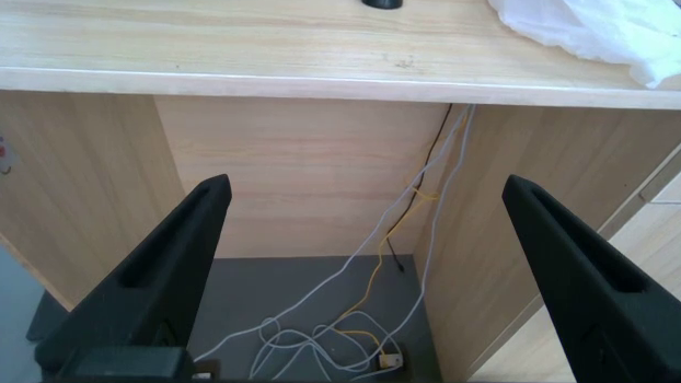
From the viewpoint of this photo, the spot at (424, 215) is 1144 mm away.
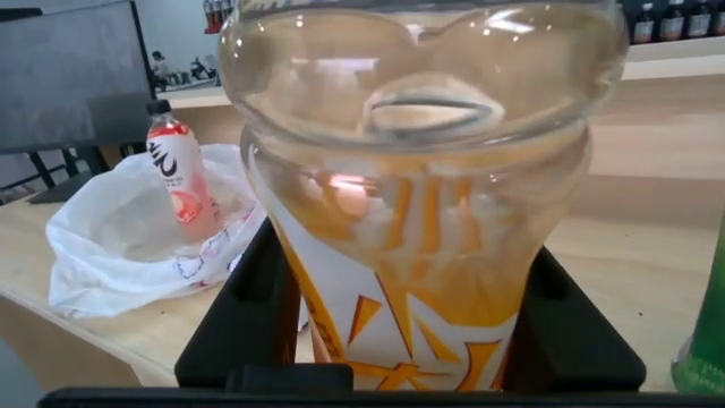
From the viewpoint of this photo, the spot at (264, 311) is 78 mm away.
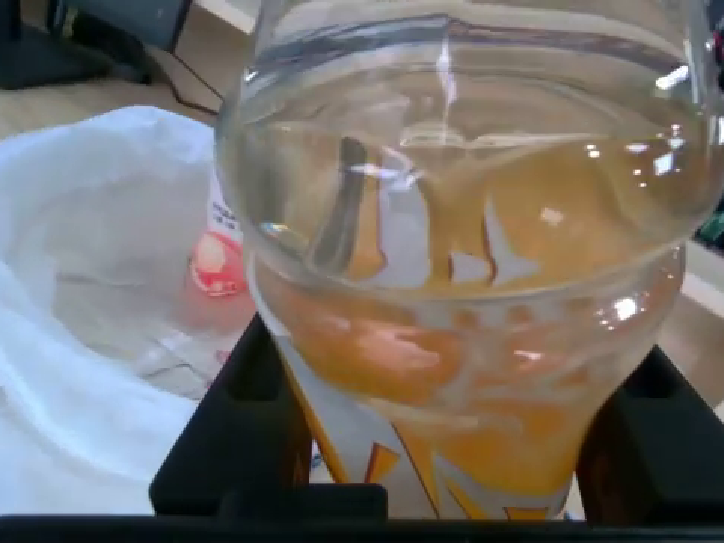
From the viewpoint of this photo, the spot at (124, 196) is 385 mm away.
